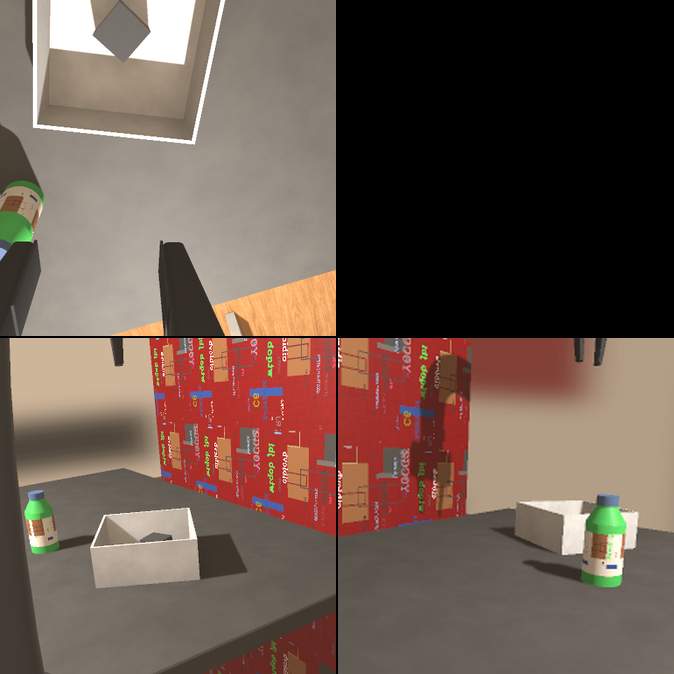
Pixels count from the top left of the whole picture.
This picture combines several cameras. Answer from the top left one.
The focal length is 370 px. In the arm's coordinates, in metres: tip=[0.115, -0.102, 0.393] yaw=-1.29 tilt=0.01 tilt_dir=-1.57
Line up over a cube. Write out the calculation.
Cube: pixel (122, 31)
Spot straight below the gripper: (118, 57)
Error right in the image: about 0.006 m
Error up in the image: about 0.034 m
Image right, in the arm's axes = (cos(yaw), sin(yaw)) = (cos(-1.29), sin(-1.29)) = (0.277, -0.961)
Image up, in the arm's axes = (-sin(yaw), cos(yaw)) = (0.961, 0.277)
Move = error right * image right + error up * image up = 0.006 * (0.277, -0.961) + 0.034 * (0.961, 0.277) = (0.034, 0.004) m
Goal = tip + move = (0.115, -0.102) + (0.034, 0.004) = (0.149, -0.098) m
Distance to move = sqrt(0.034^2 + 0.004^2) = 0.034 m
Already lined up (within 0.02 m)? 0.034 >= 0.02, so no
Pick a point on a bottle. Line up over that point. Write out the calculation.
Bottle: pixel (11, 220)
Spot straight below the gripper: (118, 57)
Error right in the image: about -0.120 m
Error up in the image: about -0.165 m
Image right, in the arm's axes = (cos(yaw), sin(yaw)) = (cos(-1.29), sin(-1.29)) = (0.277, -0.961)
Image up, in the arm's axes = (-sin(yaw), cos(yaw)) = (0.961, 0.277)
Move = error right * image right + error up * image up = -0.120 * (0.277, -0.961) + (-0.165) * (0.961, 0.277) = (-0.192, 0.070) m
Goal = tip + move = (0.115, -0.102) + (-0.192, 0.070) = (-0.077, -0.032) m
Distance to move = sqrt((-0.192)^2 + 0.070^2) = 0.204 m
Already lined up (within 0.02 m)? 0.204 >= 0.02, so no
